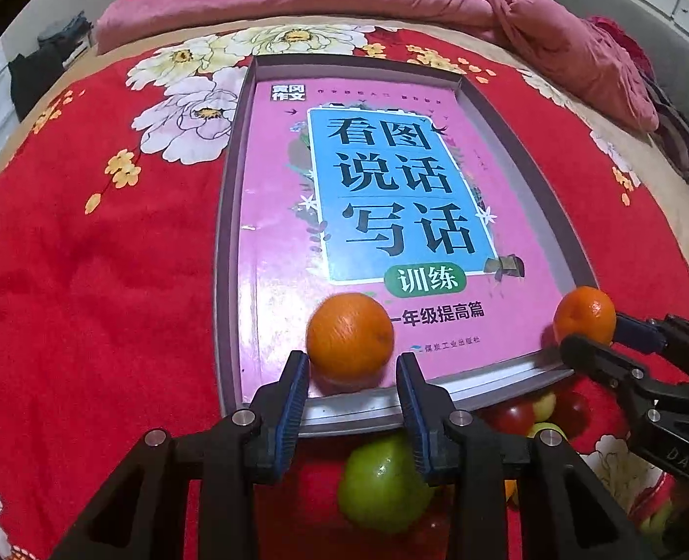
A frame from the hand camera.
Depth to the book seen at [282, 240], please. Measure in meters.

0.169

Depth to the grey tray seen at [351, 412], please. Measure in meters.

0.127

Depth to the point at [162, 87], please. Measure in meters.

0.234

